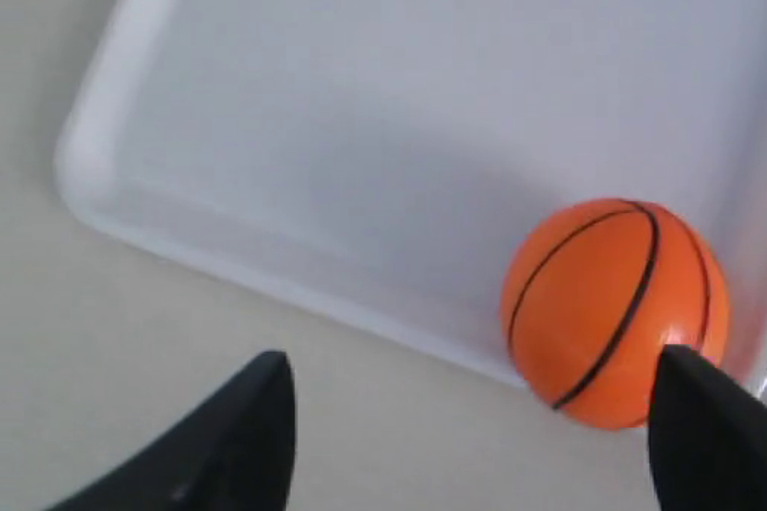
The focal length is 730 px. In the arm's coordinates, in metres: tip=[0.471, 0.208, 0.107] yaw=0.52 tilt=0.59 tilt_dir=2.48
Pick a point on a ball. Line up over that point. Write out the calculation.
Ball: at (614, 313)
Going straight down, the gripper lands at: (525, 385)
Gap right in the image ≈ 0.021 m
Gap up in the image ≈ 0.017 m
Image right, in the arm's axes = (cos(yaw), sin(yaw)) = (cos(0.52), sin(0.52)) = (0.868, 0.497)
Image up, in the arm's axes = (-sin(yaw), cos(yaw)) = (-0.497, 0.868)
Move = gap right × image right + gap up × image up = 0.021 × (0.868, 0.497) + 0.017 × (-0.497, 0.868) = (0.010, 0.025) m
Target = tip + move = (0.471, 0.208) + (0.010, 0.025) = (0.481, 0.233) m
Distance to move = √(0.010² + 0.025²) = 0.027 m
Lined up to begin with (within 0.02 m)? 0.027 ≥ 0.02, so no
